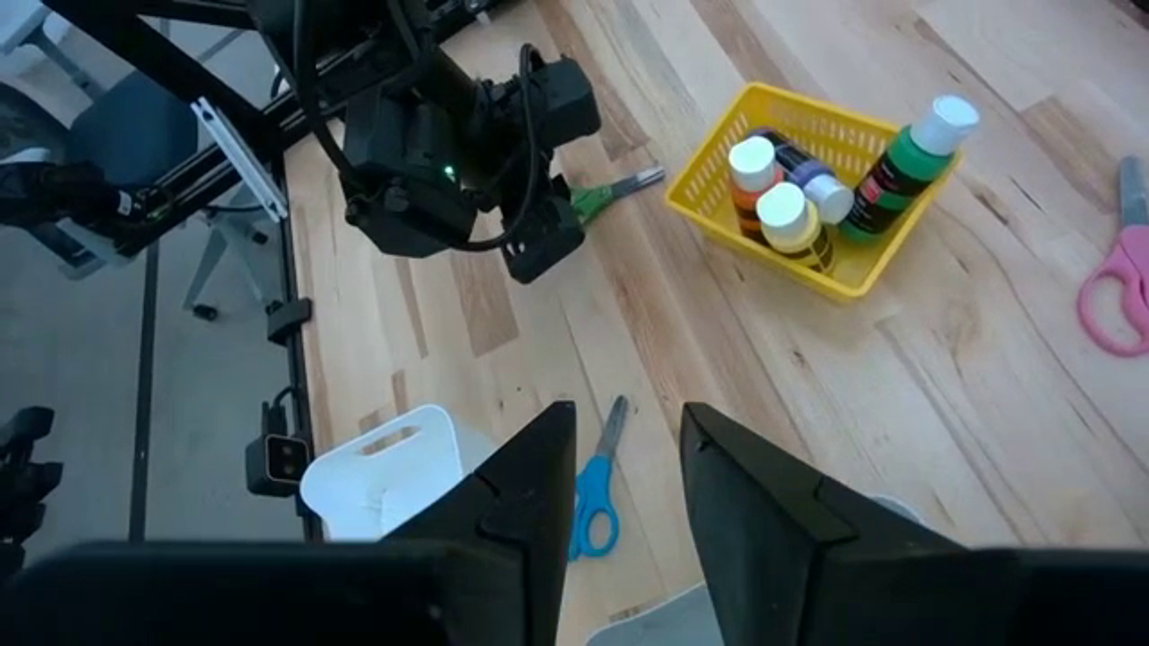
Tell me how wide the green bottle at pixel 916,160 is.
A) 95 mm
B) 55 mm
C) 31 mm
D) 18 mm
C) 31 mm

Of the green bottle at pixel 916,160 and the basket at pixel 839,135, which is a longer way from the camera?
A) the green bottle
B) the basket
B) the basket

